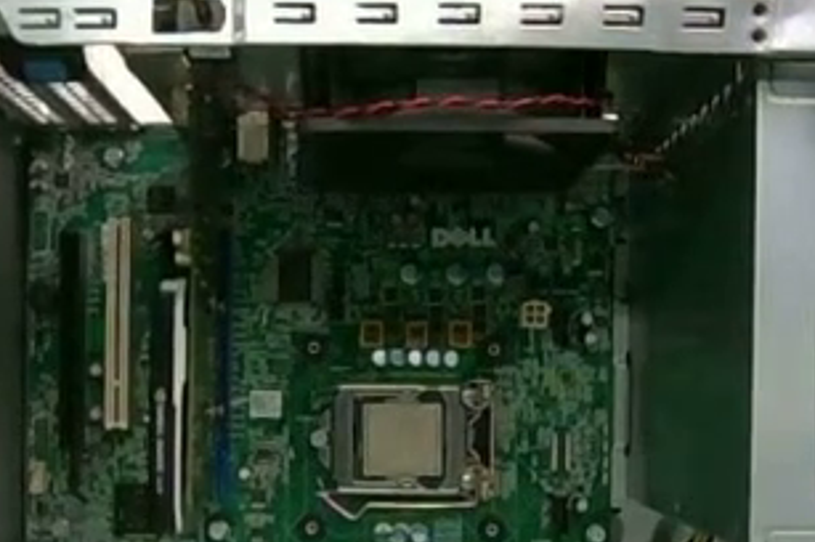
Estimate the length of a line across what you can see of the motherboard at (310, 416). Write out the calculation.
Physical size ~ 24.1 cm
Edge pixels: (29, 415), (610, 419)
Size in pixels = sqrt((610 - 29)**2 + (419 - 415)**2) = 581 px
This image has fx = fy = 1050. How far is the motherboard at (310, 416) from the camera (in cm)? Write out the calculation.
Depth = focal length * physical size / size in pixels = 1050 * 24.1 / 581 = 43.6 cm
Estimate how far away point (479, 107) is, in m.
0.291
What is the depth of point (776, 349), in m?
0.295
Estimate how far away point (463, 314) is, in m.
0.435
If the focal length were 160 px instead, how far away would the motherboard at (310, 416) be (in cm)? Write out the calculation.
Depth = focal length * physical size / size in pixels = 160 * 24.1 / 581 = 6.6 cm
